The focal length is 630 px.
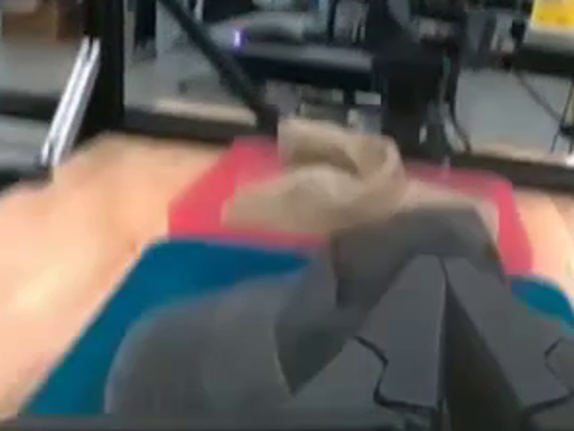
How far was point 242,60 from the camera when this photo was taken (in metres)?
1.06

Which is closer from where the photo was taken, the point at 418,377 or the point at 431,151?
the point at 418,377

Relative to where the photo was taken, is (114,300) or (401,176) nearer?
(114,300)

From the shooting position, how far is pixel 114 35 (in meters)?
0.76

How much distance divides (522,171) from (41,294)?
1.809ft

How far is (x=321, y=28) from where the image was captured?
122.8 centimetres

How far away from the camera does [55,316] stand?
1.462 ft

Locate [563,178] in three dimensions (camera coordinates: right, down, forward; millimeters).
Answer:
(345, -45, 737)

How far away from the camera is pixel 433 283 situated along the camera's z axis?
3.55 inches

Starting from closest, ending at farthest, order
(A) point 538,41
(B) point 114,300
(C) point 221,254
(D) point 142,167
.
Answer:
(B) point 114,300, (C) point 221,254, (D) point 142,167, (A) point 538,41

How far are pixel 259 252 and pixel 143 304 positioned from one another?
0.237 feet

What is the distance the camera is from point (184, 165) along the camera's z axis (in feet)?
2.35

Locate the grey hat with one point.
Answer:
(236, 337)

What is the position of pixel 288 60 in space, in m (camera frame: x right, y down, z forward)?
(0.006, -0.259, 1.047)

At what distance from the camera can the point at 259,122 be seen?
765mm

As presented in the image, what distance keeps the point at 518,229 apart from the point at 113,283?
0.995ft

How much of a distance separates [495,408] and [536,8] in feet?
3.84

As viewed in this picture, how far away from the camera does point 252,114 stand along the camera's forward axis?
0.84 meters
